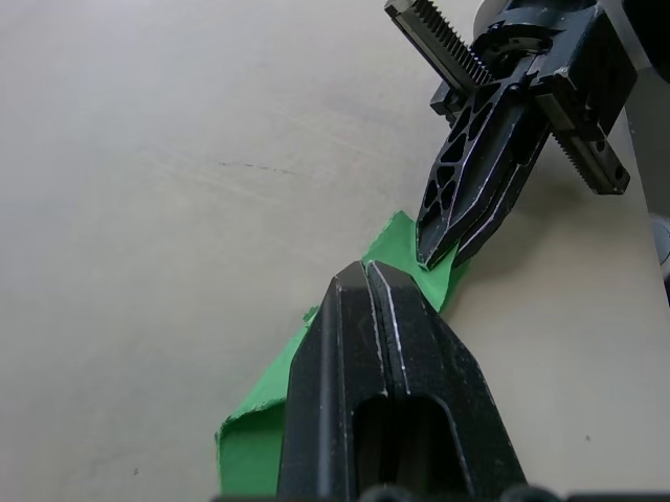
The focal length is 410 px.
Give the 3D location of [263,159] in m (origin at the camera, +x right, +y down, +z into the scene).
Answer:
(-0.033, -0.042, 0.191)

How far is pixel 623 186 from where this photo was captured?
0.540ft

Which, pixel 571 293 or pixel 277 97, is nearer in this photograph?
pixel 571 293

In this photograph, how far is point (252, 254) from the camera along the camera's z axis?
16.3 centimetres

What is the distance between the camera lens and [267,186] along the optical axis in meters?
0.183

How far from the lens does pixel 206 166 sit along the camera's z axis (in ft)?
0.609

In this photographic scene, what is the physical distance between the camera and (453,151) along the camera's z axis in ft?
0.533

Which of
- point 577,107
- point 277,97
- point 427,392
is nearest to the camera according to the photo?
point 427,392

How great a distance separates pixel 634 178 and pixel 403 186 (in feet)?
0.350

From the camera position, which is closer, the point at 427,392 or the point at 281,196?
the point at 427,392

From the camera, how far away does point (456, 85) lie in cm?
16.2

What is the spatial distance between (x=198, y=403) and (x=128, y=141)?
4.91 inches

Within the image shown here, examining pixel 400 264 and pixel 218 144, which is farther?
pixel 218 144

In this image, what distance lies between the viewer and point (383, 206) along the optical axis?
0.597 ft

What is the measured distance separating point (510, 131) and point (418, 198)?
0.049m

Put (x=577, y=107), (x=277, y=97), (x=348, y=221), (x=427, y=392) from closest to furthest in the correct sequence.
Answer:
(x=427, y=392) → (x=577, y=107) → (x=348, y=221) → (x=277, y=97)

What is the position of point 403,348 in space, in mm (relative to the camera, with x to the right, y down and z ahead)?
(11, 15, 63)

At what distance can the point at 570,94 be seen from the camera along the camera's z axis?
0.137 meters

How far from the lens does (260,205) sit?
6.96 inches

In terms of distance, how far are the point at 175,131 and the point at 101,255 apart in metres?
0.072

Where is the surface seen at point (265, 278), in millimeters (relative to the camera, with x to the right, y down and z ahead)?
(-27, 11, 158)
